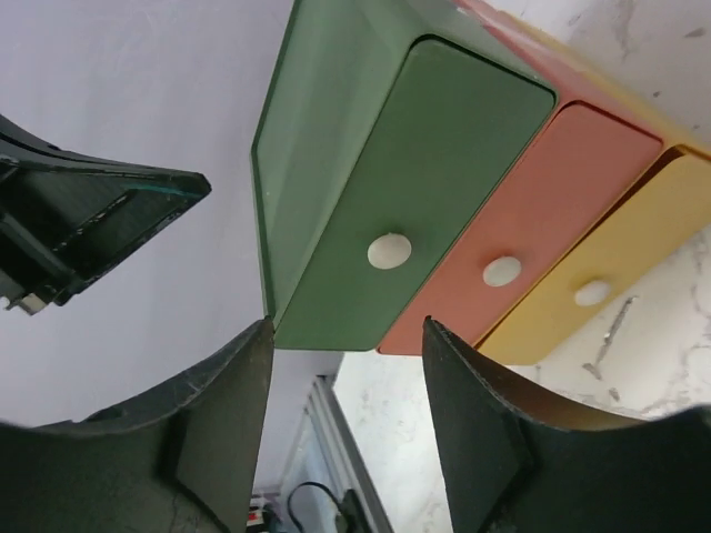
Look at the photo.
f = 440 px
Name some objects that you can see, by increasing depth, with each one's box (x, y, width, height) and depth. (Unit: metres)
green drawer box: [252, 0, 303, 351]; 0.167 m
yellow drawer box: [479, 152, 232, 212]; 0.232 m

